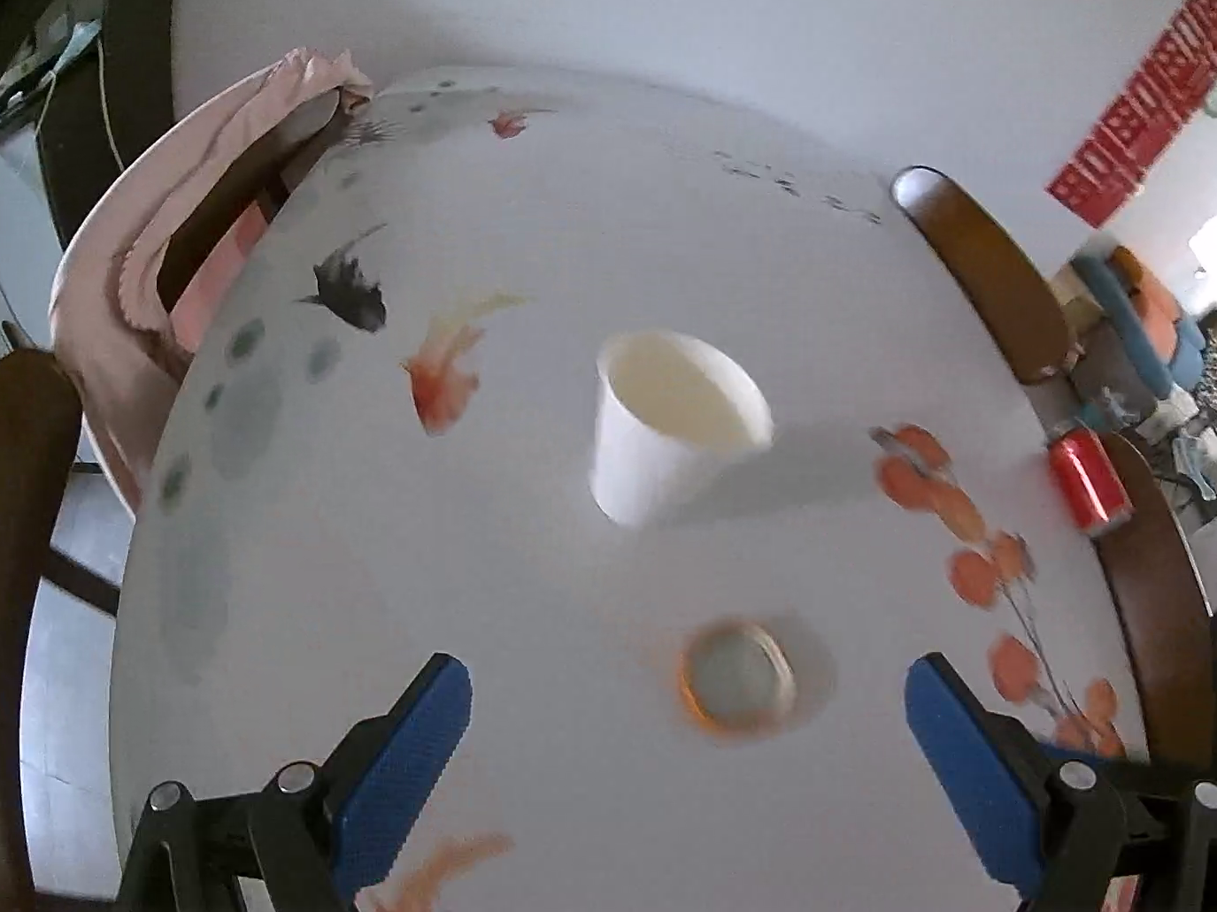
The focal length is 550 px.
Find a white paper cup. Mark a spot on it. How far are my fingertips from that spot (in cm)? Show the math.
Where the fingertips would meet: at (687, 667), depth ≈ 13.1 cm
White paper cup: at (678, 410), depth ≈ 25.7 cm
Forward = object depth - fingertip depth = 25.7 - 13.1 = 12.6 cm
Right of the fingertips ≈ -0.5 cm
Down from the fingertips ≈ -8.9 cm
Straight-line distance = √(forward² + right² + down²) = √(12.6² + (-0.5)² + (-8.9)²) = 15.4 cm
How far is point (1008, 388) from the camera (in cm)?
54.1
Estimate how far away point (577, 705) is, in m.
0.236
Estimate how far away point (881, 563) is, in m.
0.339
